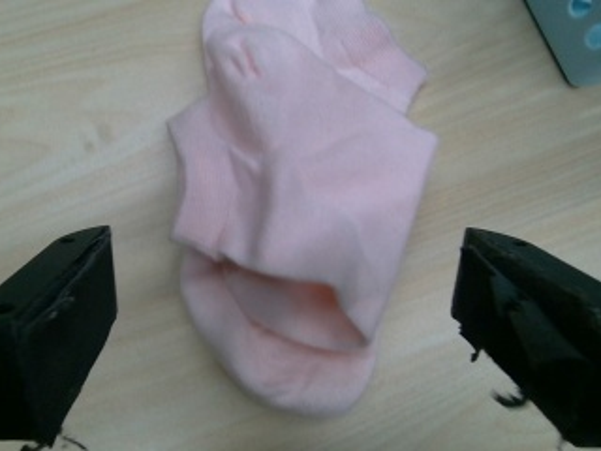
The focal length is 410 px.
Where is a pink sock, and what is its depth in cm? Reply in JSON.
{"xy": [301, 215], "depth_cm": 13.5}
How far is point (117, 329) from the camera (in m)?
0.161
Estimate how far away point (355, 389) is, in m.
0.147
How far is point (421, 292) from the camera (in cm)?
16.7
